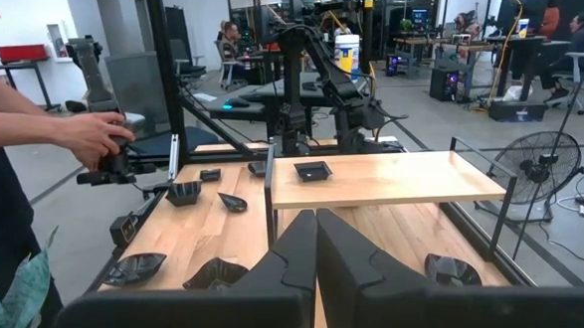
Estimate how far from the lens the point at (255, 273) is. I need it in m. Around 0.062 meters.
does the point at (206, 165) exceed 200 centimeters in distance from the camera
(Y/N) N
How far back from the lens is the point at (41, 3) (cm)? Around 446.5 centimeters.
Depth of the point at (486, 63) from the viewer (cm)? Roughly 474.8 centimeters from the viewpoint.
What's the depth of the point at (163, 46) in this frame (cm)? Roughly 92.1 centimeters.
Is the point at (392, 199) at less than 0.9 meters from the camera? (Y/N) Y
